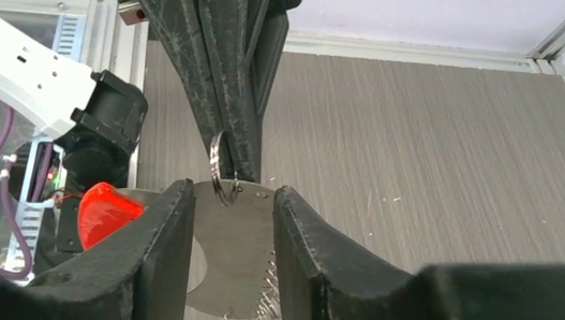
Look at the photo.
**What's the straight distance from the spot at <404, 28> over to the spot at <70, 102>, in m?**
0.604 m

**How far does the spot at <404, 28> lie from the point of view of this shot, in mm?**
815 mm

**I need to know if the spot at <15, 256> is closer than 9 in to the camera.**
no

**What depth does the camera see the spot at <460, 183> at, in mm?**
663 mm

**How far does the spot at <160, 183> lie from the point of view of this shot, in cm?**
55.1 cm

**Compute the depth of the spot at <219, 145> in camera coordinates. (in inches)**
5.8 in

